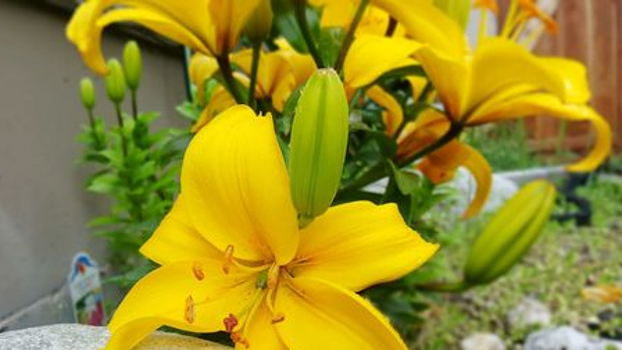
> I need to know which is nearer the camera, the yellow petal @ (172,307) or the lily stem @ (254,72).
The yellow petal.
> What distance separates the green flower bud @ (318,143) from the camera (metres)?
0.481 m.
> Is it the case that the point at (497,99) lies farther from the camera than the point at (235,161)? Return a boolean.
True
